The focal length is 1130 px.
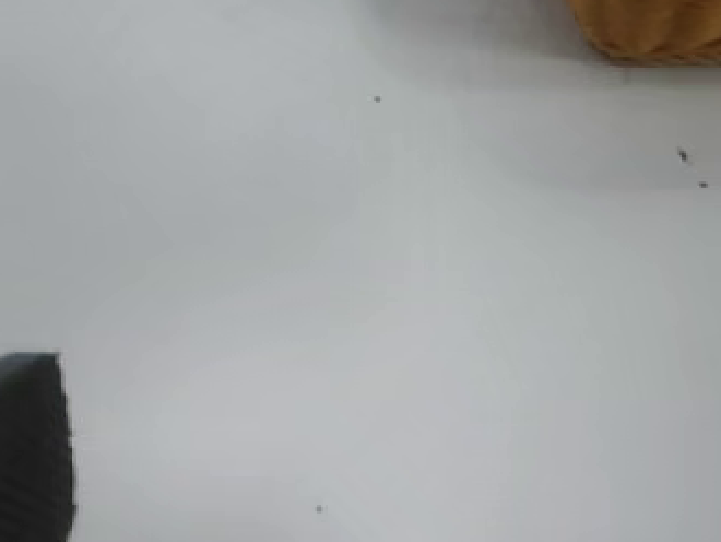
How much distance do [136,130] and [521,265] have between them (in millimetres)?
154

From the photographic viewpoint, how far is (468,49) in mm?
445

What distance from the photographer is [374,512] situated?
343mm

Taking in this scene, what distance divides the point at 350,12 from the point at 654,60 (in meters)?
0.125

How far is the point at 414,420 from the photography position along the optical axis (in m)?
0.358

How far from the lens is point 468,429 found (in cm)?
35.5

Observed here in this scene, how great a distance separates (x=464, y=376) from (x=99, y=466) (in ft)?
0.375

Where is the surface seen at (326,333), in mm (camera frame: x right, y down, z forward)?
(-11, 20, 377)

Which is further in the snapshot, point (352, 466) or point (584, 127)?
point (584, 127)

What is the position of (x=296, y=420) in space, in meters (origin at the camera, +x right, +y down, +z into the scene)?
(-0.020, 0.046, 0.361)

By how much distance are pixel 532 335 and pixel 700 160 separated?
100 millimetres

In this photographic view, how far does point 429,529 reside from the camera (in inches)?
13.35

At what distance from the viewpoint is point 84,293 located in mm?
390

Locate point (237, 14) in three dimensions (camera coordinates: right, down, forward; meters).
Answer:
(-0.050, -0.104, 0.460)

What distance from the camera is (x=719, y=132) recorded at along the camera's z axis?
1.364 ft

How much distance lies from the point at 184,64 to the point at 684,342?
0.219 meters

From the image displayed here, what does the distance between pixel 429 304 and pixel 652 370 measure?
7.7 centimetres

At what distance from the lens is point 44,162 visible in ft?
1.390

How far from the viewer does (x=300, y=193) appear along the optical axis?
408mm

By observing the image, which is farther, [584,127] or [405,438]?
[584,127]

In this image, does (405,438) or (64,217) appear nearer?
(405,438)
